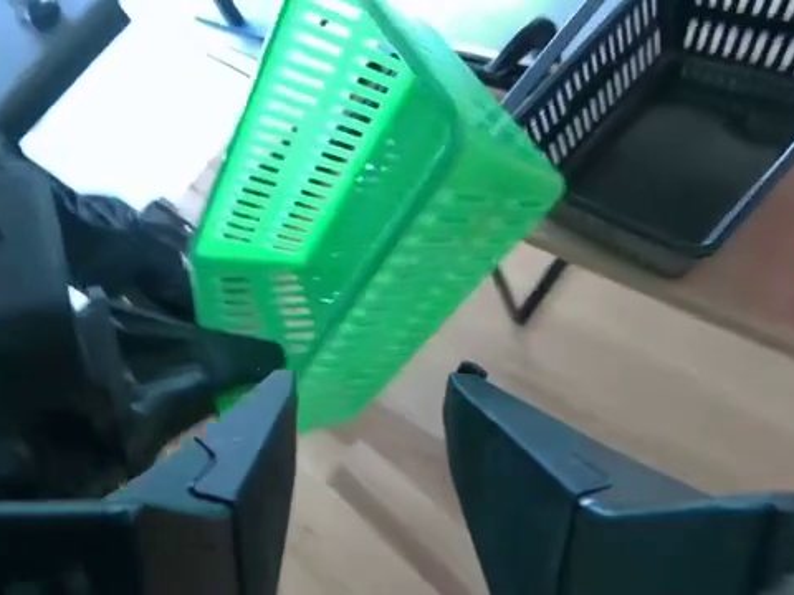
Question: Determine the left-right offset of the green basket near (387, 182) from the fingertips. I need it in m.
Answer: 0.020 m right.

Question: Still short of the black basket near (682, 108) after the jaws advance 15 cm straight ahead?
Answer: Yes.

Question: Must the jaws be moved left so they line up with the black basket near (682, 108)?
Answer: No.

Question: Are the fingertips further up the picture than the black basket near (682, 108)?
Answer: No.

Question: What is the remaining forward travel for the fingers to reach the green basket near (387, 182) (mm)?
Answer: 165 mm.

